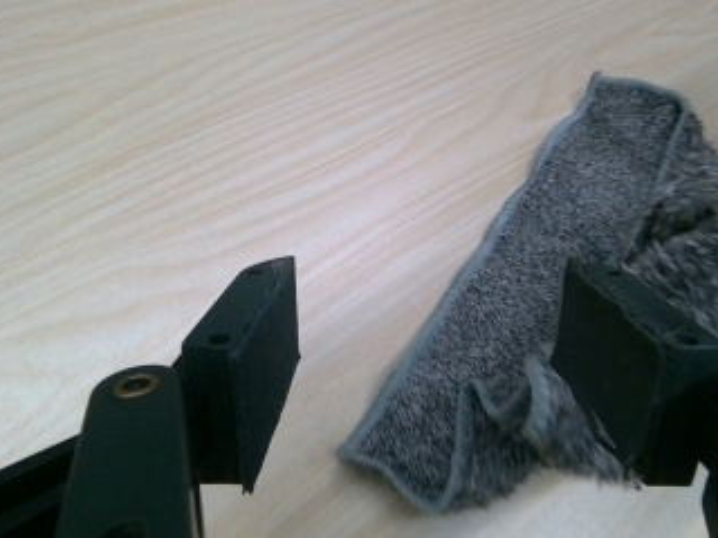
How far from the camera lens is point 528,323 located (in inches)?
7.99

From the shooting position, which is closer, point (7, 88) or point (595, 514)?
point (595, 514)

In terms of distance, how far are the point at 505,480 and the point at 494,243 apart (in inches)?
4.07

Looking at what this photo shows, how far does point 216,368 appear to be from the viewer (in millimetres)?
72

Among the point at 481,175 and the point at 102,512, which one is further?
the point at 481,175

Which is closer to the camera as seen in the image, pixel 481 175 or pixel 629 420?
pixel 629 420

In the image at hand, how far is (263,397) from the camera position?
0.275ft

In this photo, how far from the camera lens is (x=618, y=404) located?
0.258ft

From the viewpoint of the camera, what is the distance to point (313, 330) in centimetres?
19.3

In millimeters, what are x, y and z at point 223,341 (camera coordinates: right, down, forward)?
(-21, 11, 76)

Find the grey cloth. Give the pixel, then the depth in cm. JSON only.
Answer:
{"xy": [526, 283], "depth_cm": 21.2}

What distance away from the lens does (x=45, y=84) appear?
0.25 m

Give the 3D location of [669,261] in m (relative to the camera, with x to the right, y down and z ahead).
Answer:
(0.123, -0.003, 0.184)

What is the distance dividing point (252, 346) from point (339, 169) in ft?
0.57

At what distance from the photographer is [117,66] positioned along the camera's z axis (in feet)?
0.86

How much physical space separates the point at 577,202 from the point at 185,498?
0.23 m

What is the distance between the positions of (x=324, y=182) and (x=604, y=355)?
6.78 inches

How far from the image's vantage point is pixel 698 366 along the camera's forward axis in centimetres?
6.7
